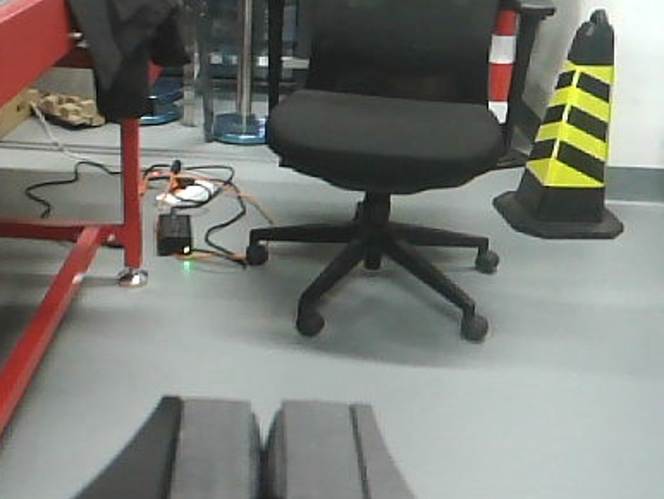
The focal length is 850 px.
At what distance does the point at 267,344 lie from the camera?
1.839 meters

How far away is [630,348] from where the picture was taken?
1970 mm

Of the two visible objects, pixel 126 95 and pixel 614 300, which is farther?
pixel 614 300

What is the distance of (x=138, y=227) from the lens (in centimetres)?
200.7

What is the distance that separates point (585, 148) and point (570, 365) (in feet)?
2.794

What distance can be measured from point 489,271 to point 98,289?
1.006 metres

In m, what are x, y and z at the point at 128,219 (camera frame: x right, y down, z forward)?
(-0.485, -0.073, 1.991)

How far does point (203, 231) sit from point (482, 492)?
1.188 m

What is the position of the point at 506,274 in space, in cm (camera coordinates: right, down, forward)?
(45.2, 6.5, 227.4)

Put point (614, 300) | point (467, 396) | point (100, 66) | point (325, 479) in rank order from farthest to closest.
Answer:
point (614, 300) → point (467, 396) → point (100, 66) → point (325, 479)

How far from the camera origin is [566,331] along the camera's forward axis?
201.4cm

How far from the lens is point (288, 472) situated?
0.101 m

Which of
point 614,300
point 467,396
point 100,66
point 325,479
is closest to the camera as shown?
point 325,479

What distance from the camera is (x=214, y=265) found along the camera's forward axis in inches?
85.75

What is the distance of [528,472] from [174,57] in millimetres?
1038

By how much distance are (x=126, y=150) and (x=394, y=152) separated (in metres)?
0.647

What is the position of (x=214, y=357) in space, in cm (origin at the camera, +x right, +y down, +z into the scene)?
(-24.8, 22.7, 177.6)

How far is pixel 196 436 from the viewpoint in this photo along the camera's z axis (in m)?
0.107

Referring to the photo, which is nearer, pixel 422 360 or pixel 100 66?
pixel 100 66

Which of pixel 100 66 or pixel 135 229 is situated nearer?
pixel 100 66

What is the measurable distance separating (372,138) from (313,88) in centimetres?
46.5

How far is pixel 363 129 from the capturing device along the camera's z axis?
177.9cm

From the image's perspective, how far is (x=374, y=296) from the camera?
2092 millimetres
